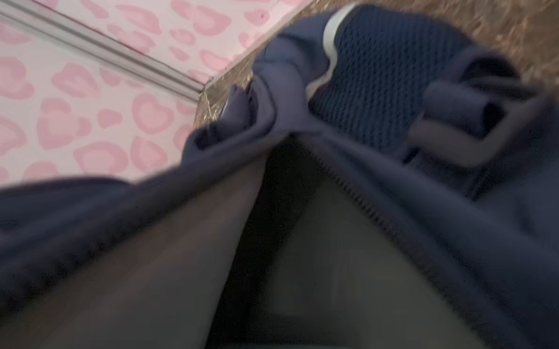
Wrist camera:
The camera sees the point at (196,78) at a depth of 66.1 cm.
Relative to the camera, the point at (209,17) sits at a depth of 49.4 cm.
The z-distance from the camera to the point at (41,125) is 56.1 cm.
Looking through the camera, the point at (494,19) is about 17.4 cm away.
Straight-line distance, the point at (501,24) to the point at (494,19): 0.6 cm.
The estimated distance from the point at (196,78) to the point at (66,76) is 20.1 cm.
